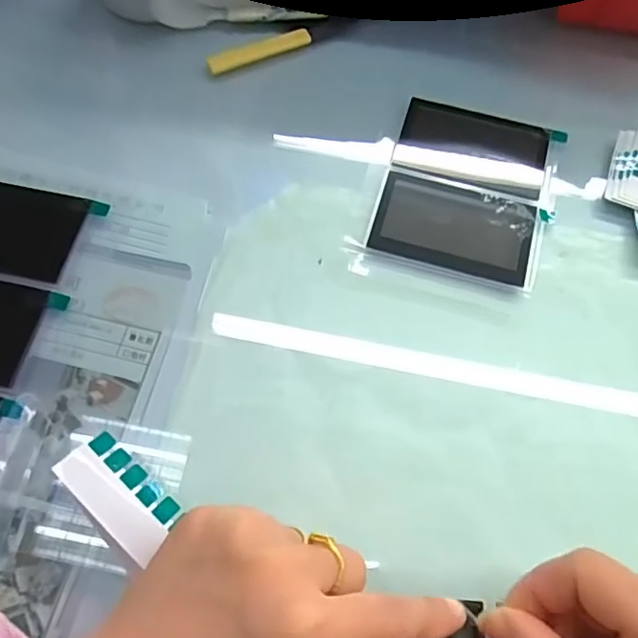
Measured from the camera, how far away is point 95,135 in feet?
1.160

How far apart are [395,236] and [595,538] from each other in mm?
175

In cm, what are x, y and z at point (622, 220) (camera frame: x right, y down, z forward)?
(17.1, -5.5, 31.7)

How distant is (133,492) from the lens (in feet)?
0.769

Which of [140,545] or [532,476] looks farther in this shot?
[532,476]

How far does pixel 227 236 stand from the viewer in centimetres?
31.4

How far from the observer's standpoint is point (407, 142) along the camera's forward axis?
33.6 centimetres

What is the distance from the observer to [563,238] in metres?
0.314

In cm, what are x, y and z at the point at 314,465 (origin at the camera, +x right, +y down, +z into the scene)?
(-0.2, 6.6, 25.4)

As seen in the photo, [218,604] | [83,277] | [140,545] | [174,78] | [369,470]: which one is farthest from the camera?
[174,78]

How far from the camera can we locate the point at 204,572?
0.638ft

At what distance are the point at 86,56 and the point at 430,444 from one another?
0.352 metres

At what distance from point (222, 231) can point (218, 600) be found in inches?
7.61

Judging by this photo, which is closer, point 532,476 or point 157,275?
point 532,476

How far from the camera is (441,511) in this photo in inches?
9.90

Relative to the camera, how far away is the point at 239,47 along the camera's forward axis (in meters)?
0.363

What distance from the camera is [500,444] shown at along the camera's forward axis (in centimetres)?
26.5

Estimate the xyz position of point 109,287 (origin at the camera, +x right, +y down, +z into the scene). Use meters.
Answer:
(-0.112, -0.017, 0.301)

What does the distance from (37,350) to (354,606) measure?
0.629 ft

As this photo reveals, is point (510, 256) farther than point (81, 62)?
No

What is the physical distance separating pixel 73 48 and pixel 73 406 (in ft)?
0.896

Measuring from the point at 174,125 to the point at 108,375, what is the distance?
168 millimetres

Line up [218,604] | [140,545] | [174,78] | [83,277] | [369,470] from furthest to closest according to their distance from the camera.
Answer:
1. [174,78]
2. [83,277]
3. [369,470]
4. [140,545]
5. [218,604]
